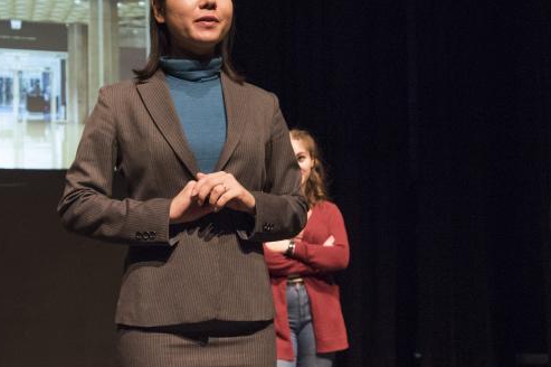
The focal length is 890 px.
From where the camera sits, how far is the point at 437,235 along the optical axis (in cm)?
664

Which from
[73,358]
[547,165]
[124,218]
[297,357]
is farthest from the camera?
[547,165]

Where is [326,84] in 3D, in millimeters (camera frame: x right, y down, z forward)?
(362, -705, 6463)

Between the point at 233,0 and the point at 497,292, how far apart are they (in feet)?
19.1

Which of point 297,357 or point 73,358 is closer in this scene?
point 297,357

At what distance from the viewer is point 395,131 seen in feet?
21.9

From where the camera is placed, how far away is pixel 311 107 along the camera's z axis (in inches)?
250

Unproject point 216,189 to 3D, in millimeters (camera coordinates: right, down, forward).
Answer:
(-93, 10, 1383)

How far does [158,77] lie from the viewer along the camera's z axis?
156 cm

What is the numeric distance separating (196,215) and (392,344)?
17.7 ft

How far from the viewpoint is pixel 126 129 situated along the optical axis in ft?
4.95

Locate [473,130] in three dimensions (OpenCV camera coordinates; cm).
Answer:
(146, -39, 680)

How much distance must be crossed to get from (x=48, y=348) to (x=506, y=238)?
3.56 meters

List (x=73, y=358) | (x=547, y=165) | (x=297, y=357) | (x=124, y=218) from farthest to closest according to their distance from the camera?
1. (x=547, y=165)
2. (x=73, y=358)
3. (x=297, y=357)
4. (x=124, y=218)

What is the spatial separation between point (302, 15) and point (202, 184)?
514 centimetres

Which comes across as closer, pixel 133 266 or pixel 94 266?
pixel 133 266

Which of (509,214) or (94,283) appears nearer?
(94,283)

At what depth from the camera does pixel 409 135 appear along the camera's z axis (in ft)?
22.1

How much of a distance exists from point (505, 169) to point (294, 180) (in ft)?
18.1

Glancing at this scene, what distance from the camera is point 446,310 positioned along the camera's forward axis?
261 inches

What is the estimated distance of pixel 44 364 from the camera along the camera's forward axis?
18.0 feet

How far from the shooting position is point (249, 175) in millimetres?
1541

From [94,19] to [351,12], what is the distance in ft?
6.53
